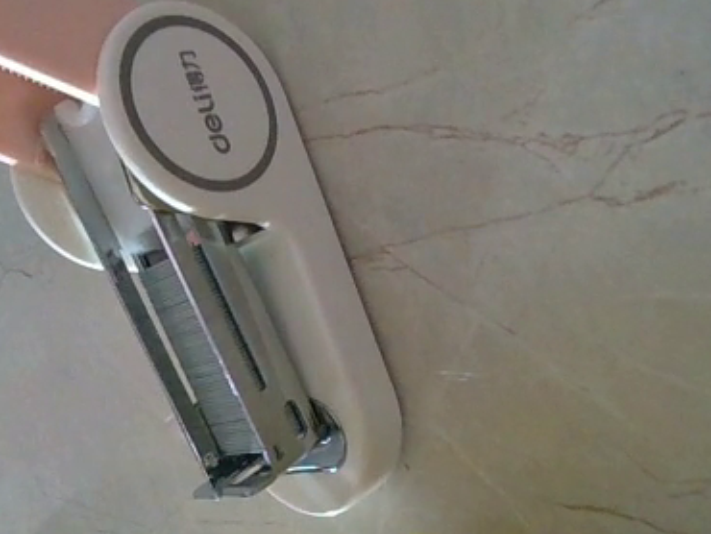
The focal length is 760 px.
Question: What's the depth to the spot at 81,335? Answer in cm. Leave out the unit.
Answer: 14.5

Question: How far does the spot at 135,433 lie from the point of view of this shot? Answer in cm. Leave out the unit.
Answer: 14.2

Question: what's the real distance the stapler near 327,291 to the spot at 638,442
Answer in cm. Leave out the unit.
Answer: 3.9

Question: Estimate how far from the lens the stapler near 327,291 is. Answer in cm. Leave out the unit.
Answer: 9.3

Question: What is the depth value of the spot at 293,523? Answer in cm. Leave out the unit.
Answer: 11.8

